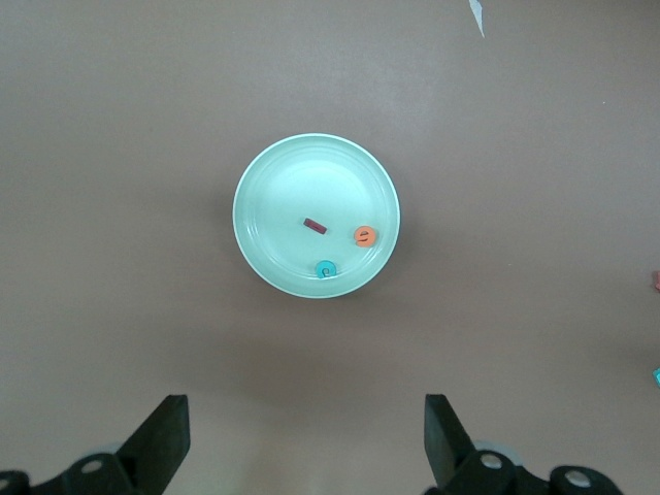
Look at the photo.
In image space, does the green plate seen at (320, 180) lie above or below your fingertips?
above

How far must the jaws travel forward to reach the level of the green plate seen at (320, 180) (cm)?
roughly 32.7 centimetres

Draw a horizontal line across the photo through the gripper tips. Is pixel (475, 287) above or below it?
above

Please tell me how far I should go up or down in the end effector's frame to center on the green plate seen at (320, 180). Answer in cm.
up by 11.9 centimetres

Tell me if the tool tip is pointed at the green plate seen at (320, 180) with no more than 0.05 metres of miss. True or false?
false

